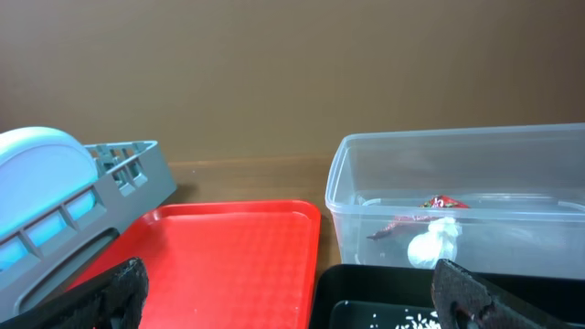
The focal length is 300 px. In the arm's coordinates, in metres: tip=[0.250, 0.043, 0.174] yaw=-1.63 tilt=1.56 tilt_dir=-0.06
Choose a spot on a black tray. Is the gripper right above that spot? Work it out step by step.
Black tray: pixel (370, 291)
Where the gripper would land: below the image
Gap right in the image ≈ 0.054 m
Gap up in the image ≈ 0.139 m
Image right, in the arm's axes = (cos(yaw), sin(yaw)) = (cos(-1.63), sin(-1.63)) = (-0.059, -0.998)
Image up, in the arm's axes = (-sin(yaw), cos(yaw)) = (0.998, -0.059)
Move = gap right × image right + gap up × image up = 0.054 × (-0.059, -0.998) + 0.139 × (0.998, -0.059) = (0.136, -0.062) m
Goal = tip + move = (0.250, 0.043) + (0.136, -0.062) = (0.386, -0.019) m
Length of the move = √(0.136² + (-0.062)²) = 0.149 m
Lined up (within 0.02 m)? 0.149 ≥ 0.02, so no
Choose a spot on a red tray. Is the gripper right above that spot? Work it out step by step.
Red tray: pixel (226, 252)
Where the gripper would land: below the image
Gap right in the image ≈ -0.114 m
Gap up in the image ≈ 0.235 m
Image right, in the arm's axes = (cos(yaw), sin(yaw)) = (cos(-1.63), sin(-1.63)) = (-0.059, -0.998)
Image up, in the arm's axes = (-sin(yaw), cos(yaw)) = (0.998, -0.059)
Move = gap right × image right + gap up × image up = -0.114 × (-0.059, -0.998) + 0.235 × (0.998, -0.059) = (0.241, 0.100) m
Goal = tip + move = (0.250, 0.043) + (0.241, 0.100) = (0.491, 0.143) m
Length of the move = √(0.241² + 0.100²) = 0.261 m
Lined up (within 0.02 m)? 0.261 ≥ 0.02, so no
